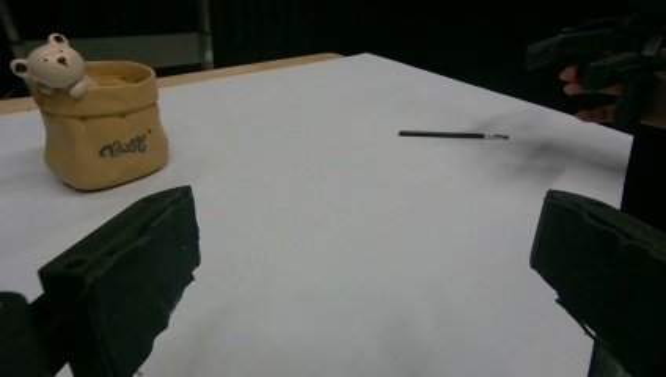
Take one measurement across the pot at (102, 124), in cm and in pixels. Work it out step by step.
Real span: about 10.2 cm
Opposite edges: (88, 61), (113, 186)
Span in the image = sqrt((113 - 88)^2 + (186 - 61)^2) = 127 px
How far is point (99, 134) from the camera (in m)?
0.237
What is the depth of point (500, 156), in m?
0.394
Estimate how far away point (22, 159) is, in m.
0.279
